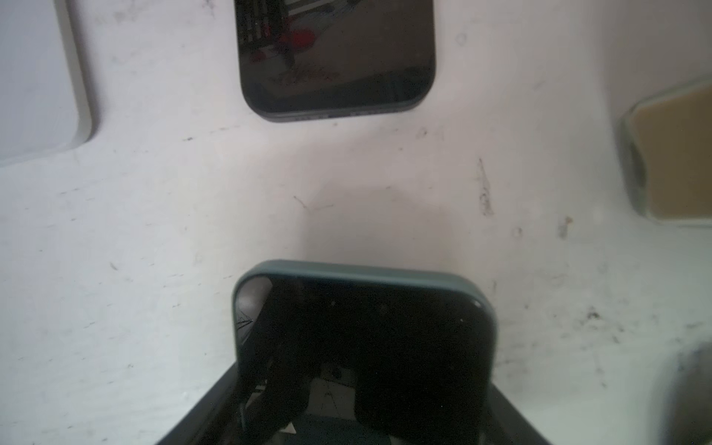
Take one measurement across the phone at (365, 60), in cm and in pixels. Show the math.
True span ≈ 7.3 cm
Edge pixels: (239, 60), (435, 60)
Span in the image = 435 - 239 = 196 px
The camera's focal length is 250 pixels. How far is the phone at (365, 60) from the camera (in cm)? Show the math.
Depth = focal length × true span / span in the image = 250 × 7.3 / 196 = 9.3 cm
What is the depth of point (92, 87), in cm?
10.0
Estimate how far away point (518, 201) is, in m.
0.097
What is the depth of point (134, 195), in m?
0.102
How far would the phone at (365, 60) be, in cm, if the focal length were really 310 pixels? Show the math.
Depth = focal length × true span / span in the image = 310 × 7.3 / 196 = 11.5 cm
